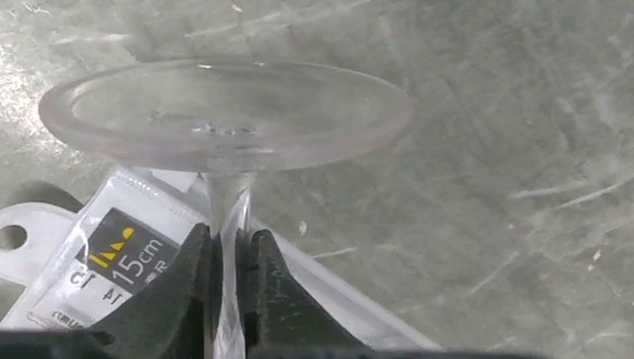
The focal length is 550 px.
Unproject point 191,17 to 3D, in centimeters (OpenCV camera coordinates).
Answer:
(-3.2, -4.1, 13.3)

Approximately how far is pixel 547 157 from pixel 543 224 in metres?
0.02

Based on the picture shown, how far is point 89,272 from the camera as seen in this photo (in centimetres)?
14.6

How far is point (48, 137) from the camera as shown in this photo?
135mm

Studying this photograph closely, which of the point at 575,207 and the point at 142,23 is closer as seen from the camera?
the point at 142,23

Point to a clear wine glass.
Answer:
(226, 114)

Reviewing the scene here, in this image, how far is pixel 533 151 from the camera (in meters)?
0.17

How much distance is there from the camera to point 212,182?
0.476 feet

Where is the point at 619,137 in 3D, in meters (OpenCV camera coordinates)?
(0.088, -0.013, 0.169)

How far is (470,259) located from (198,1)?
11.0 cm

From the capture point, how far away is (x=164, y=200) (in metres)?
0.14

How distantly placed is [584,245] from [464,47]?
0.255ft

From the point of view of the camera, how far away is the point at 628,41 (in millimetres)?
159

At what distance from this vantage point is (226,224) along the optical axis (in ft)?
0.48

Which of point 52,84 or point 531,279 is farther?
point 531,279

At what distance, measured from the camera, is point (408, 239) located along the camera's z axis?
167 mm

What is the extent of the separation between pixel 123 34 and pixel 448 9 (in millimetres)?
84
